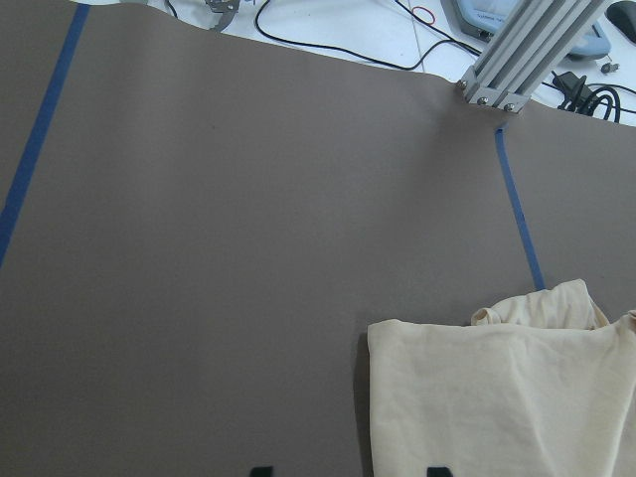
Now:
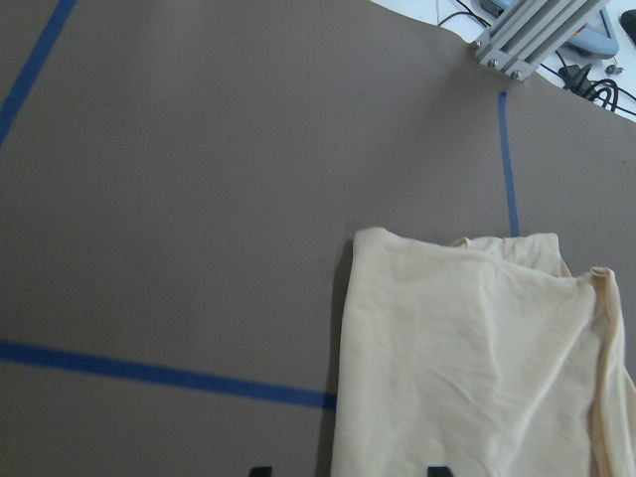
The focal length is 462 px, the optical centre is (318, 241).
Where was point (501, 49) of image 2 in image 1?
[489, 86]
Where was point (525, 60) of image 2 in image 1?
[516, 91]
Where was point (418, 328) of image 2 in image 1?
[453, 429]
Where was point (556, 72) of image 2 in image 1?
[551, 83]
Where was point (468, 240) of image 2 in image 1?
[490, 311]
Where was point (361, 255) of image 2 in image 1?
[376, 355]
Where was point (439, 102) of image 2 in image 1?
[434, 156]
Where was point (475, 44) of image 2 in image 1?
[461, 83]
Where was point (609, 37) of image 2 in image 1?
[599, 36]
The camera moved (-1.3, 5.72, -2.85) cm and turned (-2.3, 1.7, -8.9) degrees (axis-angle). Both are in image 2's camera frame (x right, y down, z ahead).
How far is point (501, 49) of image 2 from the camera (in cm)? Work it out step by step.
Match in image 1: (489, 86)
Lens distortion: small
Without the rotation = (489, 86) rotated by (2.3, -1.7, 8.9) degrees = (499, 95)
Disparity in y = 95 - 49 = 46 px
Pixels from centre = 95 - 241 = -146 px
Depth = (focal length * move down - pixels from centre * move ahead) / disparity = (462 * 5.72 - (-146) * (-2.85)) / 46 = (2642.64 - 416.1) / 46 = 2226.54 / 46 = 48.4 cm
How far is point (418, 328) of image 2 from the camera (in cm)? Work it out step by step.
Match in image 1: (453, 429)
Lens distortion: small
Without the rotation = (453, 429) rotated by (2.3, -1.7, 8.9) degrees = (408, 424)
Disparity in y = 424 - 328 = 96 px
Pixels from centre = 424 - 241 = 183 px
Depth = (focal length * move down - pixels from centre * move ahead) / disparity = (462 * 5.72 - 183 * (-2.85)) / 96 = (2642.64 - (-521.55)) / 96 = 3164.19 / 96 = 33.0 cm
